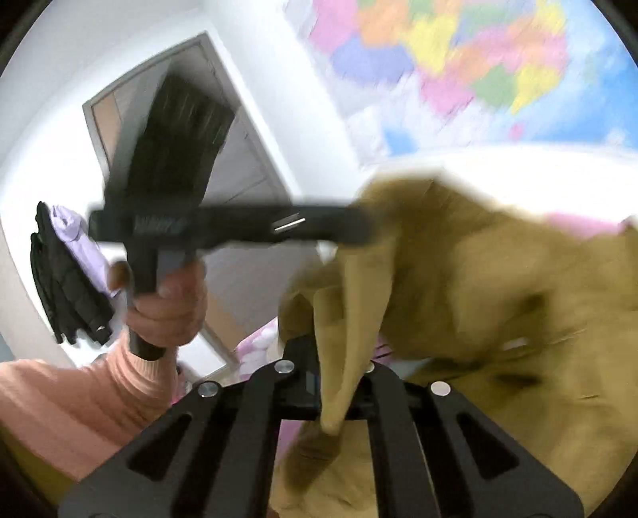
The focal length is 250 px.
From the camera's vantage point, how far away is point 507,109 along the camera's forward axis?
0.791ft

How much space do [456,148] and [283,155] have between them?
1.084 m

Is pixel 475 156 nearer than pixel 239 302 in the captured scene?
Yes

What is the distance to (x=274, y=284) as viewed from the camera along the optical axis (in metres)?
1.591

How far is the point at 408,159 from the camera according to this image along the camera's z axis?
528 millimetres

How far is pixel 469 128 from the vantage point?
33.2 centimetres

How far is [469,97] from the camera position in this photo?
28.8 cm

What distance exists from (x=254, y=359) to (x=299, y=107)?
34.26 inches

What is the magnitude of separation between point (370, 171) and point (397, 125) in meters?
0.212

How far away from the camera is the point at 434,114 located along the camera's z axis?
14.87 inches

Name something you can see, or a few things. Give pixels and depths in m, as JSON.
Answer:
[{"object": "door", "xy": [239, 159], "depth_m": 1.318}]

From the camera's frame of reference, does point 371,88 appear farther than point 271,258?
No

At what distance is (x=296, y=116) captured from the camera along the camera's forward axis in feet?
2.893

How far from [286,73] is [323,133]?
295 mm

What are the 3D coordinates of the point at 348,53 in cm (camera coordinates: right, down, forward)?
(6.6, -50.3, 43.4)

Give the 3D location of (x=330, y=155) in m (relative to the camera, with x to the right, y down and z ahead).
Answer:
(0.035, -0.391, 0.843)

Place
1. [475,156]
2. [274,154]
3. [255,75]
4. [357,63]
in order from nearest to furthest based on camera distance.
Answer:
[475,156] → [357,63] → [255,75] → [274,154]

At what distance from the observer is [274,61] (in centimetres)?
71.4
